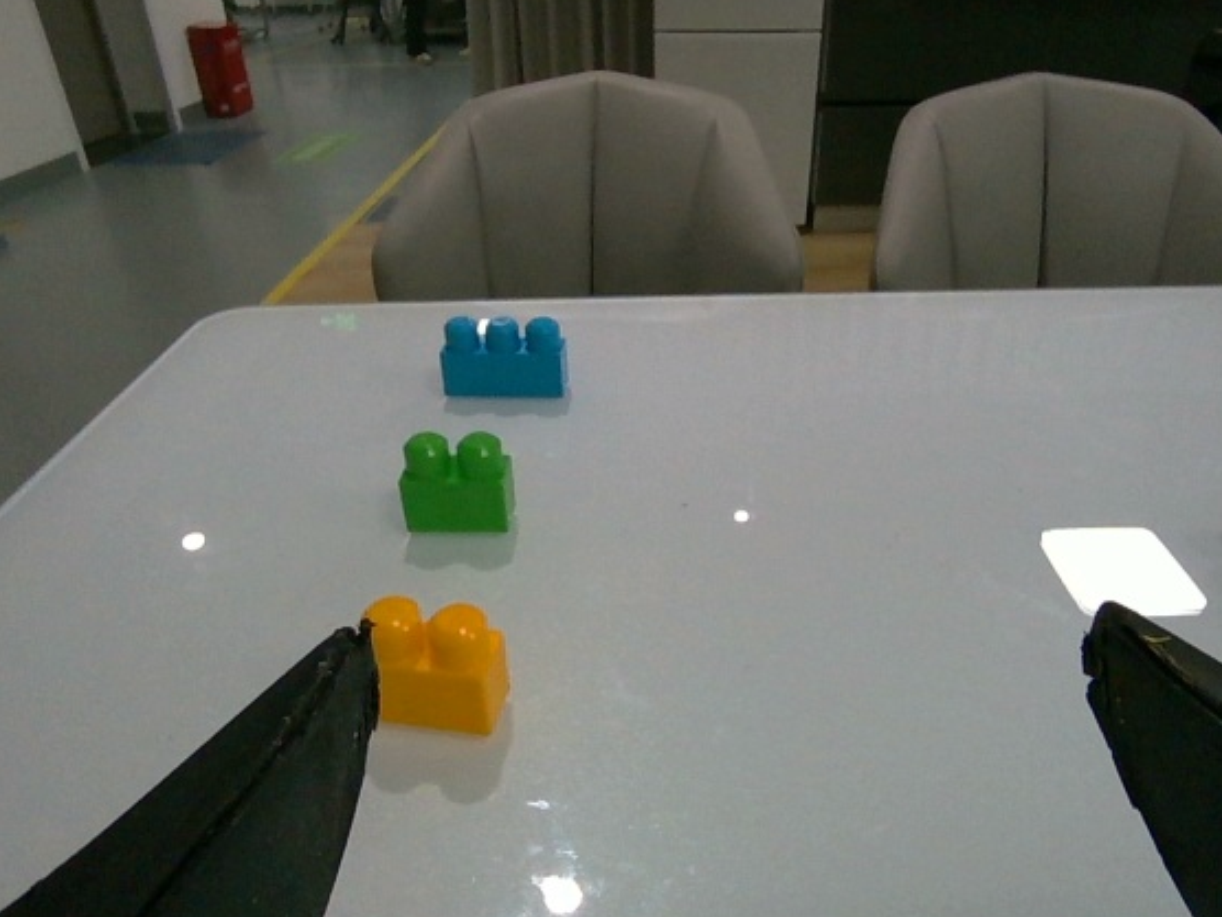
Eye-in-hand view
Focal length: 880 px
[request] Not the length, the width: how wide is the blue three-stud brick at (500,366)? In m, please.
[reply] Around 0.061 metres
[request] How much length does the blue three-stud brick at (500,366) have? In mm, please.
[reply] Around 97 millimetres
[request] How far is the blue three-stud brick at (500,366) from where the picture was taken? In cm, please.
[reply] Around 68.9 centimetres
